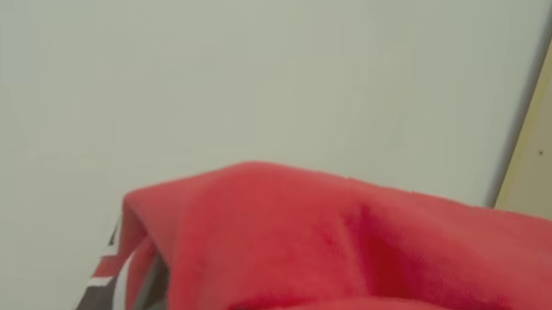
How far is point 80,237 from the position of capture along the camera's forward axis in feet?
1.48

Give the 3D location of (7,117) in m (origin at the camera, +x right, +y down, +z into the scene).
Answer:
(-0.219, -0.032, 0.380)

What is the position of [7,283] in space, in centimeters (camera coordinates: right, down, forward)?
(-25.1, 11.8, 41.5)

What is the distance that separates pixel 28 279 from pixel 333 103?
1.203ft

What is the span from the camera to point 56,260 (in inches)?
17.33

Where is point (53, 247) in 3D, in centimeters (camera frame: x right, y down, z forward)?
(-21.3, 8.7, 43.6)

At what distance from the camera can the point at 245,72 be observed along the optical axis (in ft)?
1.62

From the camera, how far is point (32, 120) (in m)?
0.39

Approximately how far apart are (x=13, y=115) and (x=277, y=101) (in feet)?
0.84

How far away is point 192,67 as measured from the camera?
467mm

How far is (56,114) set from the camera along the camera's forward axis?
1.333 feet

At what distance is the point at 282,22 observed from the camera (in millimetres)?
499

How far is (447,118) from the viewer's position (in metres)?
0.65

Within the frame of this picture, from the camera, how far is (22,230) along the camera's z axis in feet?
1.35
